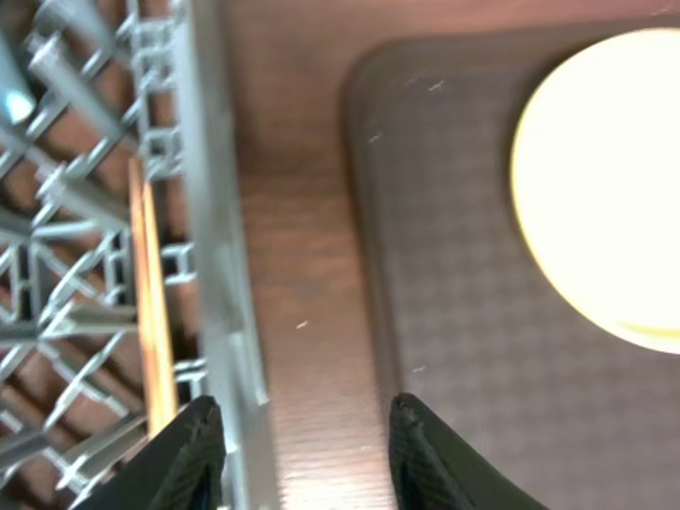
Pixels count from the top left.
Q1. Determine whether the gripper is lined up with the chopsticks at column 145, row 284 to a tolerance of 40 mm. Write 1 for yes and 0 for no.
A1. 0

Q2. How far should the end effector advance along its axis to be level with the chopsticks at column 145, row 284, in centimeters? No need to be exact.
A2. 14

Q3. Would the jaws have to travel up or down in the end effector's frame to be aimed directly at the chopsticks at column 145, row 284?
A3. down

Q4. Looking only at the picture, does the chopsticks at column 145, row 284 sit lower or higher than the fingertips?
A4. higher

